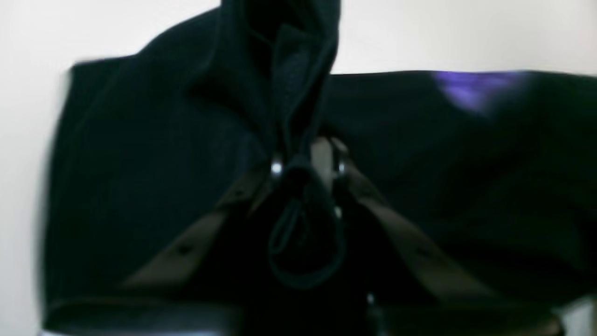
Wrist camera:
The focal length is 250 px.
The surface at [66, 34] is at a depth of 17.9 centimetres.
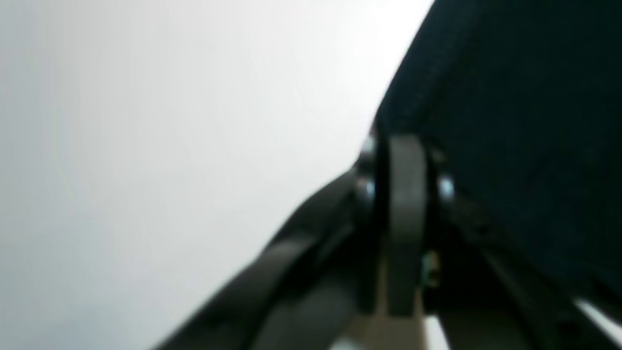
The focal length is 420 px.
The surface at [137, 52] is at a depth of 13.8 centimetres.
